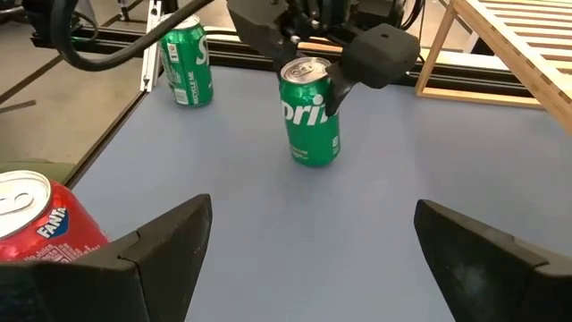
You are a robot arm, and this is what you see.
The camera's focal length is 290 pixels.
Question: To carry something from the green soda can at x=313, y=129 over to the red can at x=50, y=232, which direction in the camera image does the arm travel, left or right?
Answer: left

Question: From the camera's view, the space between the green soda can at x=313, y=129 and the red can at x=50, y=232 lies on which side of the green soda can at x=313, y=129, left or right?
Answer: left

